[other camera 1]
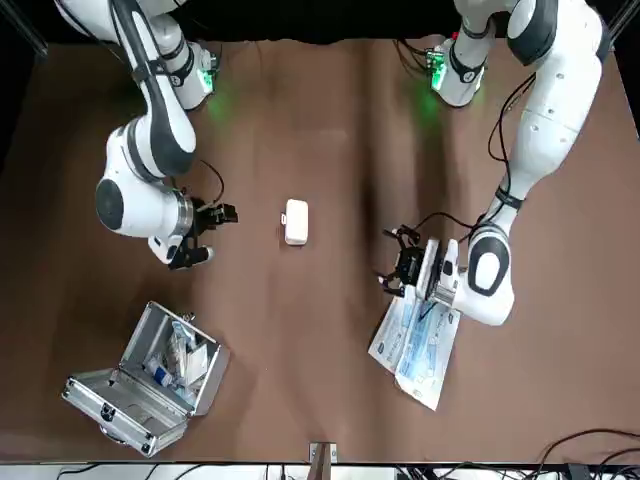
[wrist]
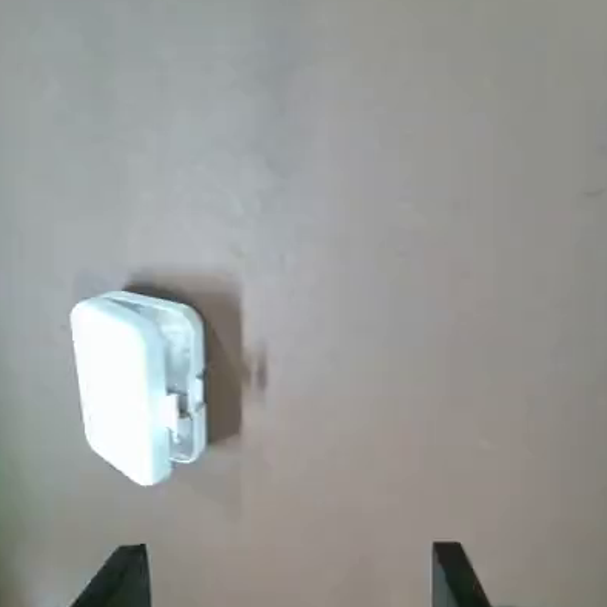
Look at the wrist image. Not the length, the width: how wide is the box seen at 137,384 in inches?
3.0 inches
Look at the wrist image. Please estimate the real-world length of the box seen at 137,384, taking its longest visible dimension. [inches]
4.7 inches
